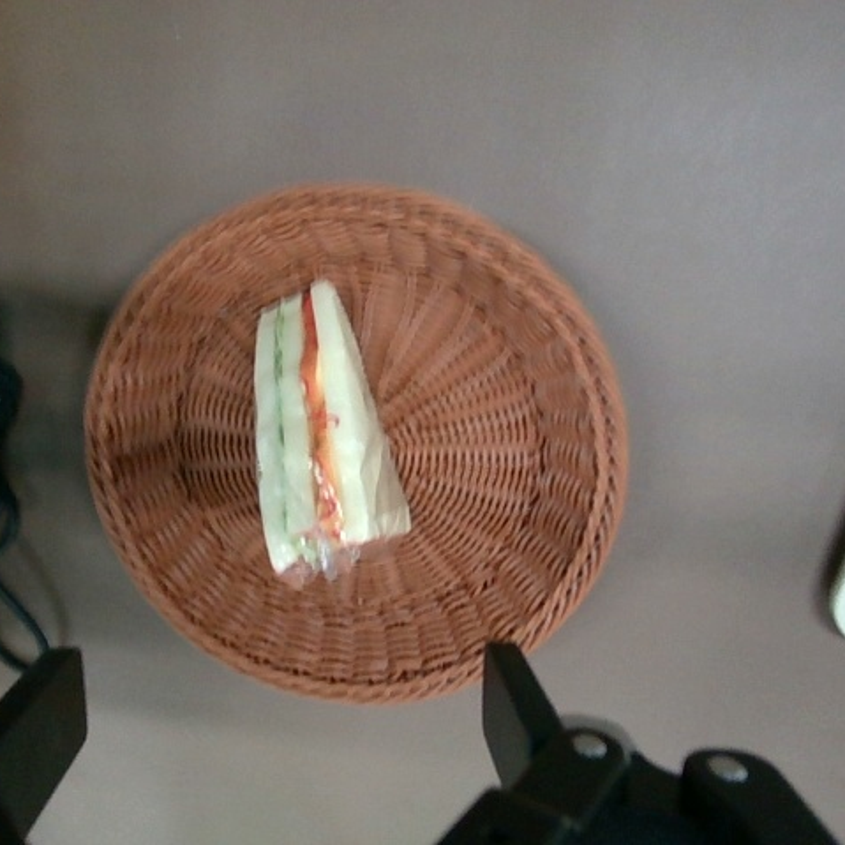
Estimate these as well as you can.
Is the round reddish-brown basket at x=545, y=404 to the left or right of the sandwich in the image?
Right
Is the round reddish-brown basket at x=545, y=404 more than 7 inches wide? True or false?
True
